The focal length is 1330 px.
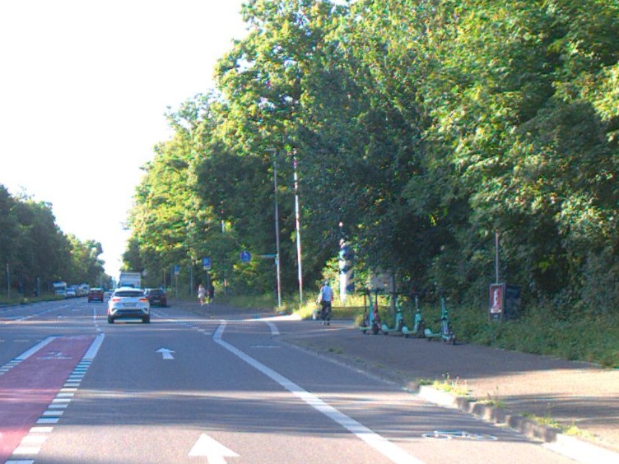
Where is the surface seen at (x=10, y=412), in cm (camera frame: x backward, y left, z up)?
(-1621, 371, -214)

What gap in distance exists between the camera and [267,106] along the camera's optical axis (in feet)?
256

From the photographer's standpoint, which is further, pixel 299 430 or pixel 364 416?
pixel 364 416

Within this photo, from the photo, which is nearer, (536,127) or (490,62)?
(536,127)

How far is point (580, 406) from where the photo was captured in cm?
1607

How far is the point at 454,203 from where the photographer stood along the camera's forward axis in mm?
34005

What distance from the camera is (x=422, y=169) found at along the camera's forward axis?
134ft

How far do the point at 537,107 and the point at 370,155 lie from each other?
12225 mm

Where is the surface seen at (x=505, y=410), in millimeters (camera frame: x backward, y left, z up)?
(-16233, -2341, -2058)

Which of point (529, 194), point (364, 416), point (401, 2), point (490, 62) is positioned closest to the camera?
point (364, 416)

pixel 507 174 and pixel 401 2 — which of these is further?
pixel 401 2

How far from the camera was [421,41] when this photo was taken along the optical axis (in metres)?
44.6

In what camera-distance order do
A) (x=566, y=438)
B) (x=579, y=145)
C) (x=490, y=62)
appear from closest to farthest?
(x=566, y=438) → (x=579, y=145) → (x=490, y=62)

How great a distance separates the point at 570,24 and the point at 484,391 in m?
12.5

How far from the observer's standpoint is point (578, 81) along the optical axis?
82.2ft

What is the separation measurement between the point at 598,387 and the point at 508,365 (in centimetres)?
486

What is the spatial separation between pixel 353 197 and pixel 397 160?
2.66m

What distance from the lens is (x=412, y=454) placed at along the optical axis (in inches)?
500

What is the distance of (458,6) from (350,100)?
702cm

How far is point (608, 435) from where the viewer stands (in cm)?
1346

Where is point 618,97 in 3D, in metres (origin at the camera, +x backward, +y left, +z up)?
(-23.91, -5.34, 2.22)

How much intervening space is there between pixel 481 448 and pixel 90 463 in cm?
408

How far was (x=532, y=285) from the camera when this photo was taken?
3144 cm
